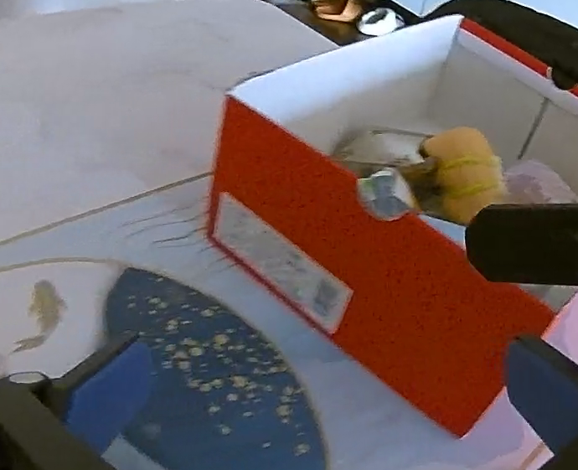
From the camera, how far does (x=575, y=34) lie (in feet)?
2.52

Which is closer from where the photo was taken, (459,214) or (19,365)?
(19,365)

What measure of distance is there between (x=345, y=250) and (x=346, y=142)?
0.17 metres

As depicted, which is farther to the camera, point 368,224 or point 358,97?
point 358,97

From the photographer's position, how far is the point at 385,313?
1.054ft

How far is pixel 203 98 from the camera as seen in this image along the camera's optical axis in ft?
1.72

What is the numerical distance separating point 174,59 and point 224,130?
0.826 ft

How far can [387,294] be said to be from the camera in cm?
31.4

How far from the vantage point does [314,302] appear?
357 millimetres

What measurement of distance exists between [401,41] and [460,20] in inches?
3.36

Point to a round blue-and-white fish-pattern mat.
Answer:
[201, 369]

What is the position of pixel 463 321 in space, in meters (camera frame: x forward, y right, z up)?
(0.287, 0.082, -0.041)

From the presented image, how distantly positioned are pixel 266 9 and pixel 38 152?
1.176 feet

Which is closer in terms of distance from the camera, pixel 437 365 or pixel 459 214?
pixel 437 365

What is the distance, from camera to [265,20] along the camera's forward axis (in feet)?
2.17

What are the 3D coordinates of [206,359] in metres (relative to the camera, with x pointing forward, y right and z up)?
(0.338, -0.045, -0.068)

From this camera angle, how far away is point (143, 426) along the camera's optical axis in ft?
0.98

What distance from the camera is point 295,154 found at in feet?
1.04
